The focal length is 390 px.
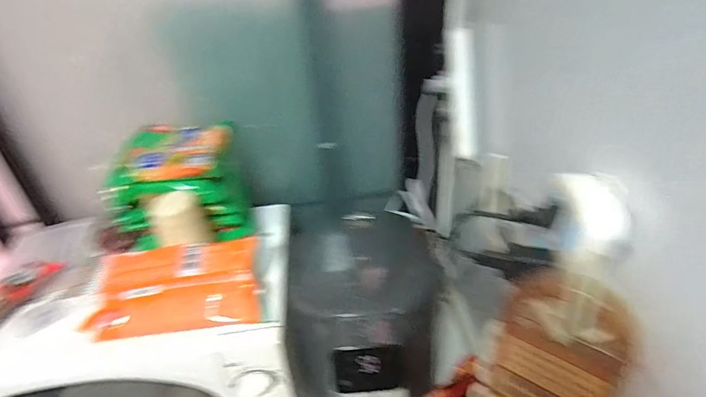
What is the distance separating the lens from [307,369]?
0.571m

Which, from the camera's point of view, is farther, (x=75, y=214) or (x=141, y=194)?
(x=75, y=214)

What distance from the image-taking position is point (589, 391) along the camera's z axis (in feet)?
1.097

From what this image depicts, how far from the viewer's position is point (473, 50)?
0.538m

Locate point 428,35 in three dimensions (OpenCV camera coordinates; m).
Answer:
(0.126, -0.271, 0.643)

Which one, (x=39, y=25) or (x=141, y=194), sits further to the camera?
(x=39, y=25)

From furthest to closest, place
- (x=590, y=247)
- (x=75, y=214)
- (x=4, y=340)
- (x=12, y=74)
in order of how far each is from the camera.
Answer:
(x=75, y=214) > (x=12, y=74) > (x=4, y=340) > (x=590, y=247)

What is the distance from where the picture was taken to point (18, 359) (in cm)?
51.0

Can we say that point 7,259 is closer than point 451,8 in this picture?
No

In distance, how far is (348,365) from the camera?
1.503 feet

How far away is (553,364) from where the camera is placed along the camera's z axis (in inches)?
13.56

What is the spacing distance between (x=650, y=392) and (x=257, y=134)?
77.3cm

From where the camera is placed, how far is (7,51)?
641 mm

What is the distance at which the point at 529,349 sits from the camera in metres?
0.352

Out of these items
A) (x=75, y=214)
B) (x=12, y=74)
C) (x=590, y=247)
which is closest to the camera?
(x=590, y=247)

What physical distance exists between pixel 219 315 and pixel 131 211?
0.220 metres

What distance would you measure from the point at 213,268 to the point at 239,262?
3.5 cm

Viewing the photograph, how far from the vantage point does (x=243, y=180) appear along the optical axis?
2.366ft

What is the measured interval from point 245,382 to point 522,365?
13.72 inches

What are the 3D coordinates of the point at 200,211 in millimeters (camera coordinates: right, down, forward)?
(-227, 20, 575)

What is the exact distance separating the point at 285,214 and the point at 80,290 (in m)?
0.348

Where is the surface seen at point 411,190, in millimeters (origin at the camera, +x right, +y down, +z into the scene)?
(105, -14, 692)

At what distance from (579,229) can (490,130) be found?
1.055ft
